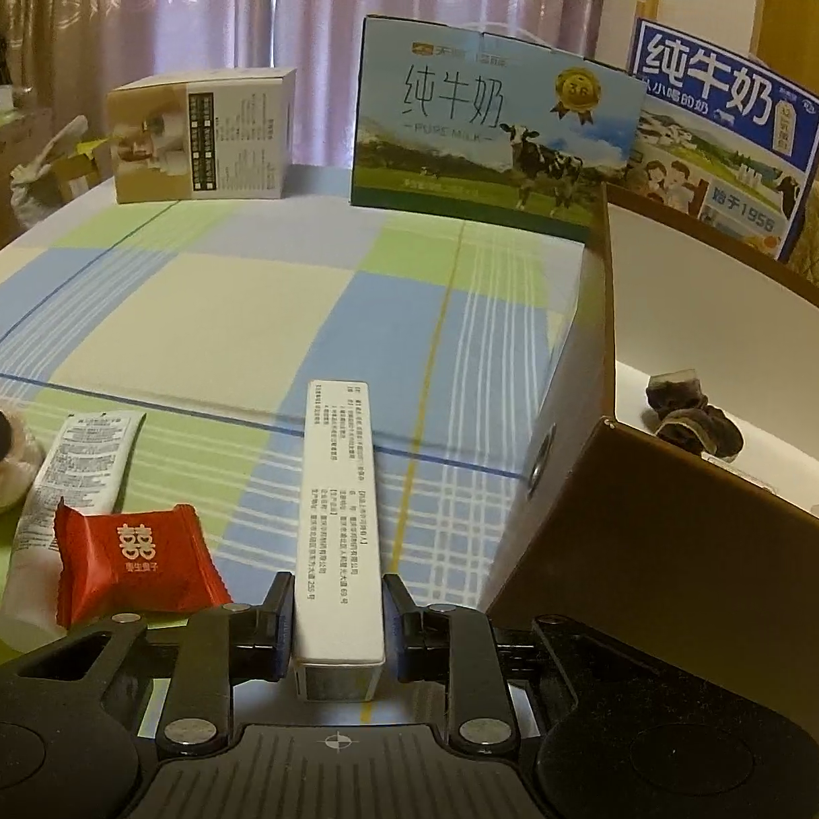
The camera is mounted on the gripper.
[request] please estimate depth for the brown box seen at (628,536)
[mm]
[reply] 93 mm
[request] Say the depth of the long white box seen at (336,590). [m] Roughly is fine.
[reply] 0.12 m
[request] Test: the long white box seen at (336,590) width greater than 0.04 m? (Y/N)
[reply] N
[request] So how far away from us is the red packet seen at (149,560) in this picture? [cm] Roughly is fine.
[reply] 16 cm
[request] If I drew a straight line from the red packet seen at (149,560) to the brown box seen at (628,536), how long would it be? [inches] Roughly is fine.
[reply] 6 in
